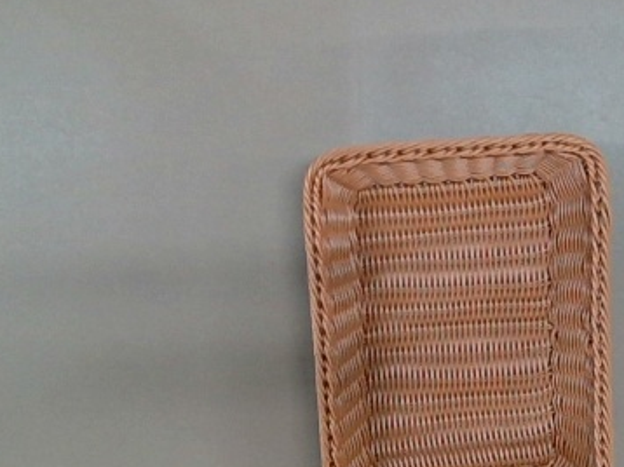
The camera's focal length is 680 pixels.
For point (605, 169) versus point (396, 459), closer to the camera is point (605, 169).
The camera is separated from point (583, 117) by 566 mm.
Point (356, 190) sits 596 mm from the camera.
Point (394, 401) is at a depth of 615 mm.
Going straight from point (396, 459) to point (476, 79) covers 355 mm.
The z-distance from the camera to point (476, 79) is 580 mm.
